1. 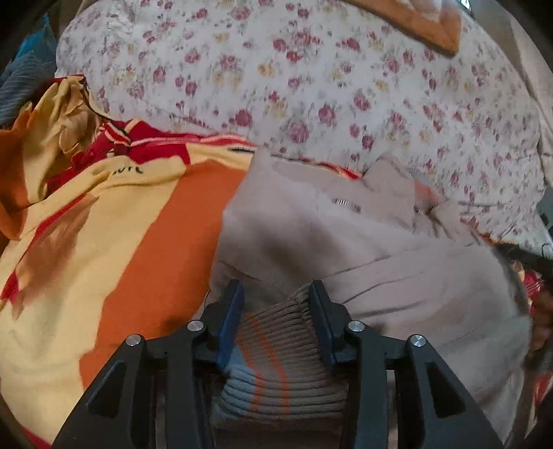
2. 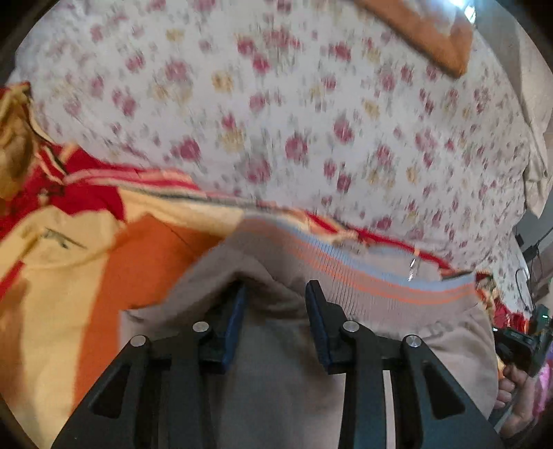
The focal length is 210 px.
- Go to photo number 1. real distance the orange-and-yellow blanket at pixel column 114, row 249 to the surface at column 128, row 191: 6.2 centimeters
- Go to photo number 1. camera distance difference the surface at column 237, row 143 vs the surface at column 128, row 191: 9.3 centimeters
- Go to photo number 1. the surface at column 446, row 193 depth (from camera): 27.8 centimeters
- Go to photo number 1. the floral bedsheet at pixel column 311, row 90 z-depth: 23.5 centimeters
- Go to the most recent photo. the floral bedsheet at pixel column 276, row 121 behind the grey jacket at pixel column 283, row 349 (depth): 9.5 centimeters
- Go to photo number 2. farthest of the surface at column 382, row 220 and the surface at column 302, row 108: the surface at column 382, row 220
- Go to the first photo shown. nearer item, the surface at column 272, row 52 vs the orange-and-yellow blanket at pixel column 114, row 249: the orange-and-yellow blanket at pixel column 114, row 249
